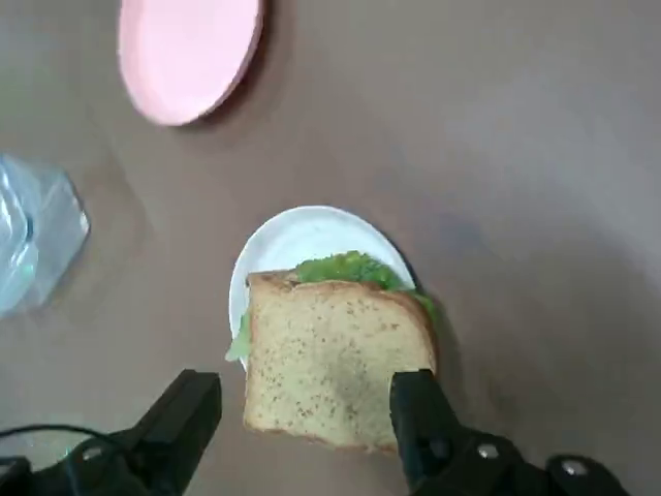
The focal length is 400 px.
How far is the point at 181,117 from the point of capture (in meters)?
0.403

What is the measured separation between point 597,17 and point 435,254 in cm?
17.7

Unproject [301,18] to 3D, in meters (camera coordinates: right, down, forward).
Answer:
(-0.029, -0.206, 0.348)

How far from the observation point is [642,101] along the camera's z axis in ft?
0.758

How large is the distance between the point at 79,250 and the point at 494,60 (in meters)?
0.551

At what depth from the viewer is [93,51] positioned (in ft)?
1.681

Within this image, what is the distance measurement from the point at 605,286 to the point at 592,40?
0.151 meters

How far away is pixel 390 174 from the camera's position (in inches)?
12.28

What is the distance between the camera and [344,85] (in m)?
0.329

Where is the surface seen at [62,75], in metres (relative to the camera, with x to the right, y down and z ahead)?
(-0.378, -0.246, 0.552)

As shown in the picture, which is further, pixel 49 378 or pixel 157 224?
pixel 49 378

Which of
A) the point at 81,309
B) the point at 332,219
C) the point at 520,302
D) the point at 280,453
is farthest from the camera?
the point at 81,309

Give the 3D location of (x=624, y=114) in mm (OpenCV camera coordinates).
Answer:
(173, -82, 235)

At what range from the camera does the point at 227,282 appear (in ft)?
1.330

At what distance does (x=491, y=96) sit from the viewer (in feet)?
0.895

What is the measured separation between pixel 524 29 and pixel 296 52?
18.5 cm

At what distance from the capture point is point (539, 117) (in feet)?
0.847

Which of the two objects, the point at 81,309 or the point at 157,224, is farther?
the point at 81,309

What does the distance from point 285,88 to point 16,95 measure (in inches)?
21.06

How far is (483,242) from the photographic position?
27.9 centimetres

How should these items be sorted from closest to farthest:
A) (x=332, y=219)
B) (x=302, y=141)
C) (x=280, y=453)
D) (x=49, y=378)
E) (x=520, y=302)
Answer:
(x=520, y=302), (x=332, y=219), (x=302, y=141), (x=280, y=453), (x=49, y=378)

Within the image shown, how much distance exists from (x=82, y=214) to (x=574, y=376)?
0.578 meters
